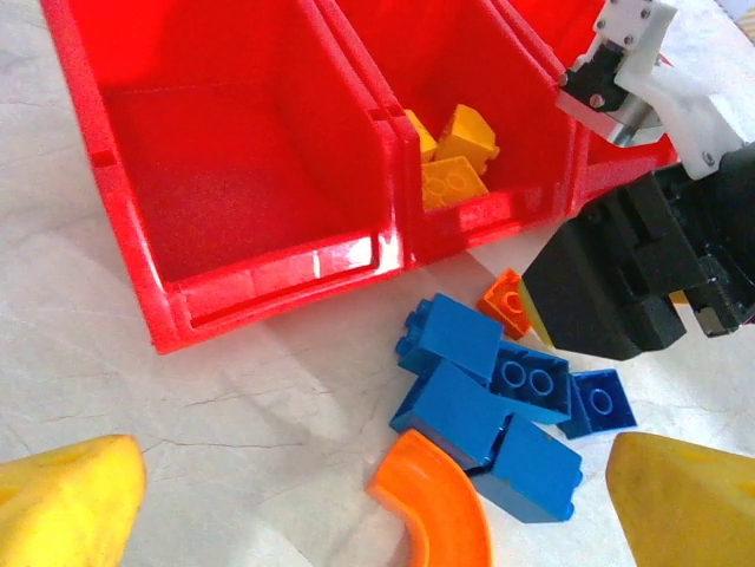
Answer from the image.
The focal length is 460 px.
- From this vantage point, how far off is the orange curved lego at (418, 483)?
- roughly 204 mm
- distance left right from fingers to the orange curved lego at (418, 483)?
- right 20 mm
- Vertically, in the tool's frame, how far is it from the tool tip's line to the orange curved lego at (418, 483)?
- down 96 mm
